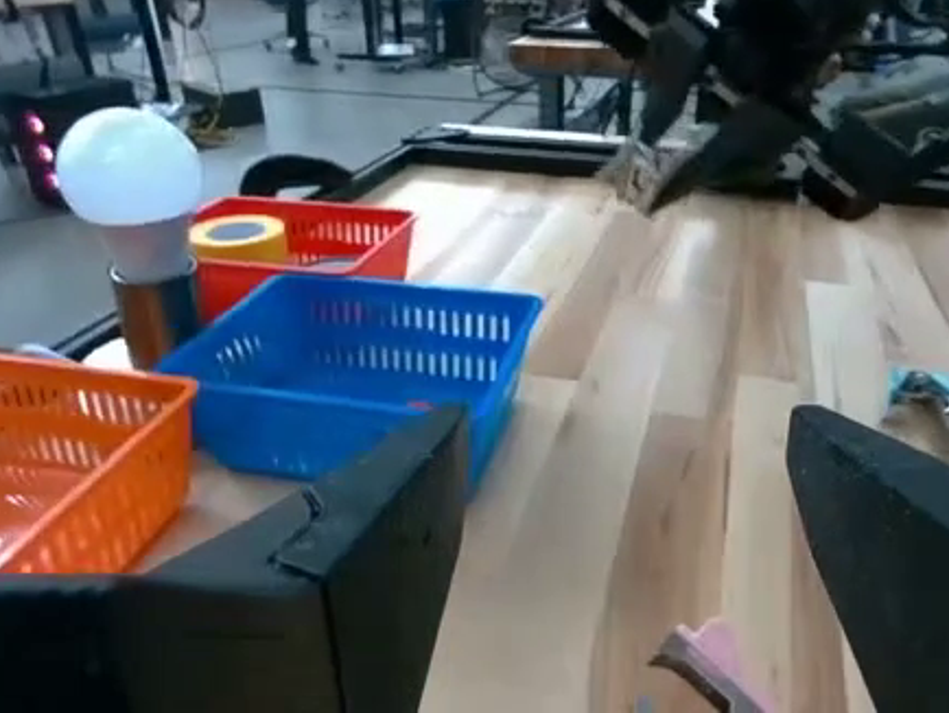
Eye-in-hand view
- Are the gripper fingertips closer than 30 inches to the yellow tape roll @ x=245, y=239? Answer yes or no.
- Yes.
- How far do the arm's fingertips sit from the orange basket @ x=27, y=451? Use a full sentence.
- Measured from the fingertips, the orange basket @ x=27, y=451 is 349 millimeters away.
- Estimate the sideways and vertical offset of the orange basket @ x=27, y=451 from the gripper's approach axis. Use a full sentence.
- Aligning the claw with the orange basket @ x=27, y=451 in the gripper frame takes 267 millimeters left and 113 millimeters down.
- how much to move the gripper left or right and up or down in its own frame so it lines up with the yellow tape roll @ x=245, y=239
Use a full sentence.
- To center the yellow tape roll @ x=245, y=239 on the tool axis, the gripper moves 222 millimeters left and 48 millimeters down.
